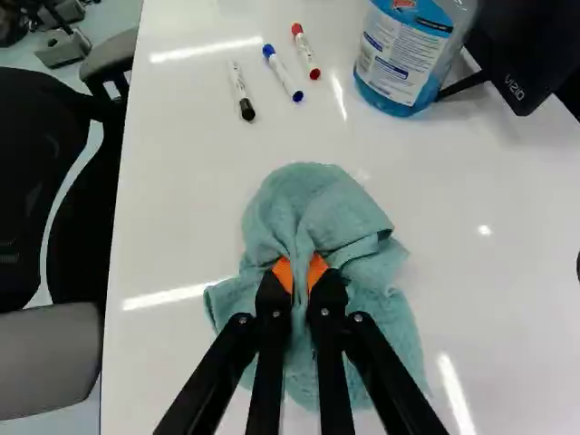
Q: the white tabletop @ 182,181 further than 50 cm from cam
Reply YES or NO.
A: NO
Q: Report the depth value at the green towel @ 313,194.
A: 18.3 cm
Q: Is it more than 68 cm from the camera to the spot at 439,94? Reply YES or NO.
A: NO
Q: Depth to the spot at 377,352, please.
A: 10.4 cm
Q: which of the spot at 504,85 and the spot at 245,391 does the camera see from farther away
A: the spot at 504,85
